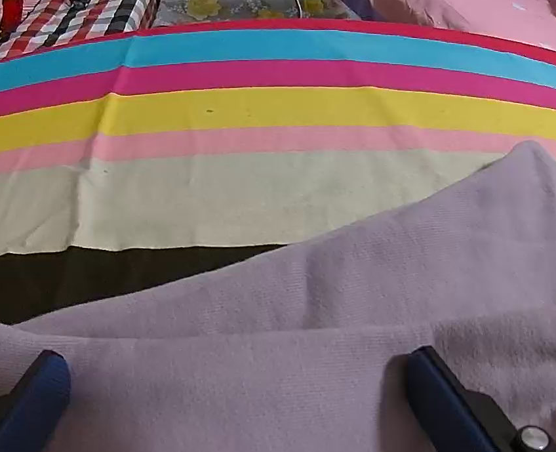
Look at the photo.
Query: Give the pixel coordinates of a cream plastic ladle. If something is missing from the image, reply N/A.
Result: N/A
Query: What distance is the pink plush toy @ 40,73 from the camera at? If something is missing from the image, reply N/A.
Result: N/A
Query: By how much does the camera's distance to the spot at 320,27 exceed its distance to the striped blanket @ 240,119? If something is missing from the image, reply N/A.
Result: ~10.1 cm
